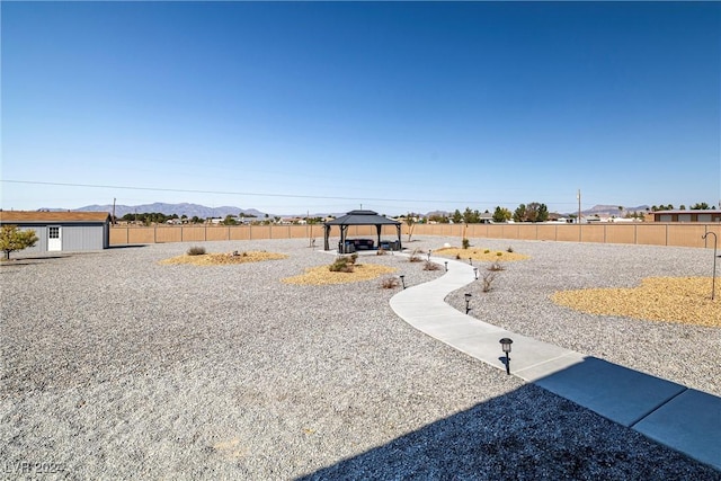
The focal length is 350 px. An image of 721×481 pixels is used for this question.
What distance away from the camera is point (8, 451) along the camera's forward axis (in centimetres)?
398

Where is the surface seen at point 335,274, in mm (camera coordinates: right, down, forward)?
(-1185, 1580, 16422)

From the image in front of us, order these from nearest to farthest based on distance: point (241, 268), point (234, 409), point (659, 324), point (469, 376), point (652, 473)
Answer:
point (652, 473)
point (234, 409)
point (469, 376)
point (659, 324)
point (241, 268)

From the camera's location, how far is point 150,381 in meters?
5.72

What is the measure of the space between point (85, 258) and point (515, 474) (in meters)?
29.0

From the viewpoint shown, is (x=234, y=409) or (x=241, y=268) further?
(x=241, y=268)

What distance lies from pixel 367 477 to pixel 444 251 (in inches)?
989

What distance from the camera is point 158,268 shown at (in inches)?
766

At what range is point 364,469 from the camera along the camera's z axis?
3645 mm

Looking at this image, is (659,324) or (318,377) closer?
(318,377)

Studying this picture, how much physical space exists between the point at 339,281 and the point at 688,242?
110 feet

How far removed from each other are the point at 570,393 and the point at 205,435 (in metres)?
4.97

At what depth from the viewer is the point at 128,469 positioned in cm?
368

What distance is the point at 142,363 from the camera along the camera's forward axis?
648 centimetres

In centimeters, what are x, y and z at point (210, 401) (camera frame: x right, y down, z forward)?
(-216, 232, 505)

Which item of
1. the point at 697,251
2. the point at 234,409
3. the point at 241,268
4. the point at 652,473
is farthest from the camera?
the point at 697,251

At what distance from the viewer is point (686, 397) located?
4840 mm

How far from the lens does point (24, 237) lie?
21.8 m

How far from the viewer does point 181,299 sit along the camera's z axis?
39.0 feet

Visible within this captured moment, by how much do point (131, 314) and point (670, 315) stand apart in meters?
14.5

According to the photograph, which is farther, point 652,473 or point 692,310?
point 692,310

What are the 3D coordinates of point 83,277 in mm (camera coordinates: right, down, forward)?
(-12692, 1706, 16125)

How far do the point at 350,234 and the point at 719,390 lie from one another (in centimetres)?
4884
